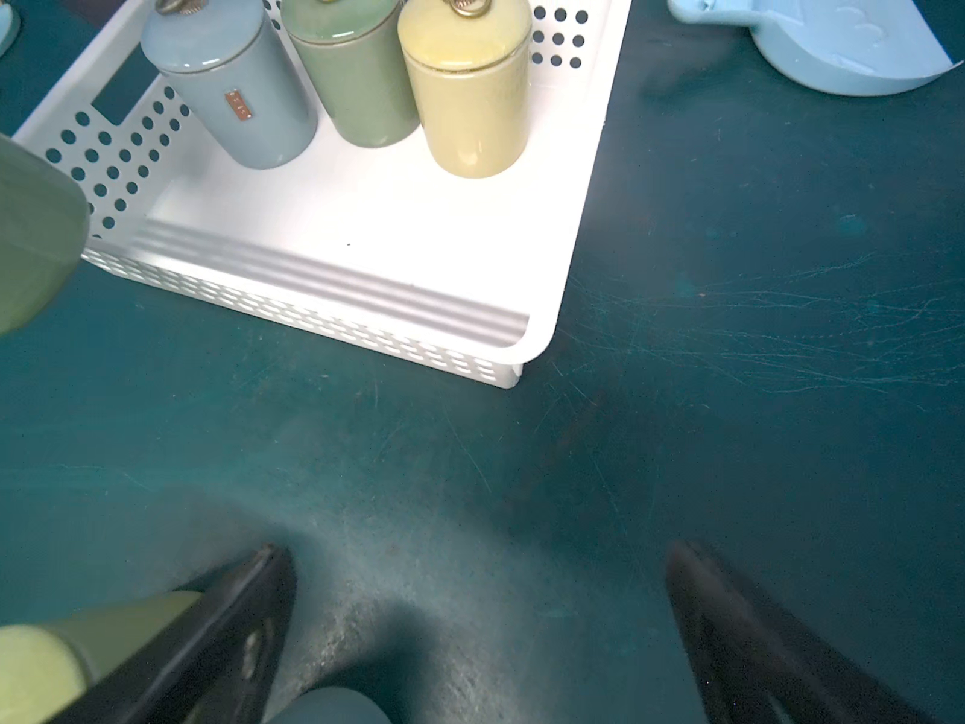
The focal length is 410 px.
- The yellow canister at (462,38) or the basket at (430,280): which is farther from the fingertips of the gripper?
- the yellow canister
- if the gripper shifts left, is it moving away from the green canister at (346,41)? Return a boolean.
- false
- Hey, in this wrist-cam shot, is the green canister at (346,41) down or up from the basket at (430,280)?
- up
